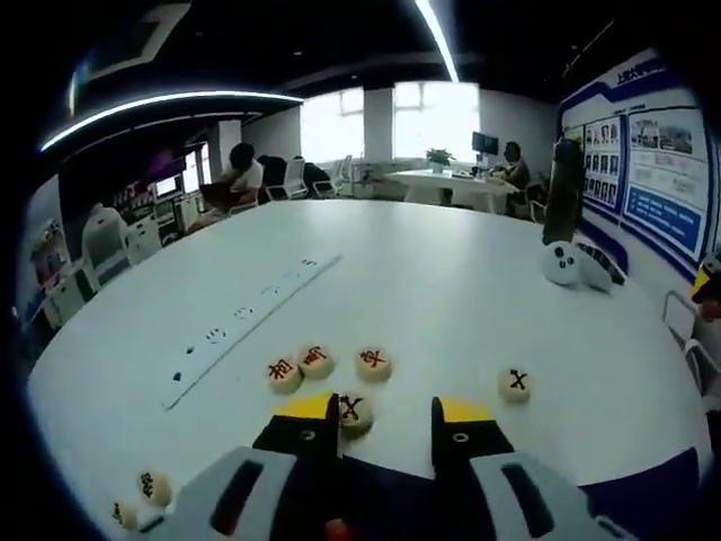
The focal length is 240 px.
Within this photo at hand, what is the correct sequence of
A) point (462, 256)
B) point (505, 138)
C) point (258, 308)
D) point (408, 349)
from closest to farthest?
1. point (408, 349)
2. point (258, 308)
3. point (462, 256)
4. point (505, 138)

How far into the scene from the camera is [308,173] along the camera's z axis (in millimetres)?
3325

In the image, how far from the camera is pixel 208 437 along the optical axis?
0.356ft

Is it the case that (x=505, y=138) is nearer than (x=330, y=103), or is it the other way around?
(x=505, y=138)

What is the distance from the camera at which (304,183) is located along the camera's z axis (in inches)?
127.96

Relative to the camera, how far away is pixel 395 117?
3684mm

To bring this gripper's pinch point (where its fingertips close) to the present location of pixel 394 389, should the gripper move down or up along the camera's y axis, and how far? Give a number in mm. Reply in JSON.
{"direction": "down", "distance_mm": 19}

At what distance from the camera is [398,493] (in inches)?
3.61

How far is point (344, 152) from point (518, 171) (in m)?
3.406

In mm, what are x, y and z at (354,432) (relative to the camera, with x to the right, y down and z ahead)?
(-14, 87, 127)

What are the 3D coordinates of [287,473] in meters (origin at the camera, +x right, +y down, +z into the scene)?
(-0.025, 0.052, 0.048)

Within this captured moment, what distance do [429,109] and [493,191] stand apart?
3031mm

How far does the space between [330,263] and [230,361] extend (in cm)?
19.9

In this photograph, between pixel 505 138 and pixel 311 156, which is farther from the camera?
pixel 311 156

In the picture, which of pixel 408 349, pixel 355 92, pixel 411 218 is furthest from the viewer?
pixel 355 92

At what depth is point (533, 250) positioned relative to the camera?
0.383m

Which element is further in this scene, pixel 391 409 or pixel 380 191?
pixel 380 191

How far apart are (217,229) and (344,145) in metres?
4.606

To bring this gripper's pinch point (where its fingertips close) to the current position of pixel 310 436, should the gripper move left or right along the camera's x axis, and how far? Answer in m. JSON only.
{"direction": "left", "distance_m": 0.022}

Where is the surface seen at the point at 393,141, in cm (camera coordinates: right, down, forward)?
(30.6, -285.9, 393.4)

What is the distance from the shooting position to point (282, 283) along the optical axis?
28.7 centimetres

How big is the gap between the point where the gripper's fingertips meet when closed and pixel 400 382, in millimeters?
44

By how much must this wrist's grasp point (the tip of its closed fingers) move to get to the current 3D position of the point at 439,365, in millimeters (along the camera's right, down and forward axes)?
(50, 8, 48)

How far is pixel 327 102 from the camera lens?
3819 millimetres

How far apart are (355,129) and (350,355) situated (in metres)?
5.058

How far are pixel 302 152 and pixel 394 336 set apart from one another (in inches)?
221.89

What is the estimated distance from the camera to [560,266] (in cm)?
26.5
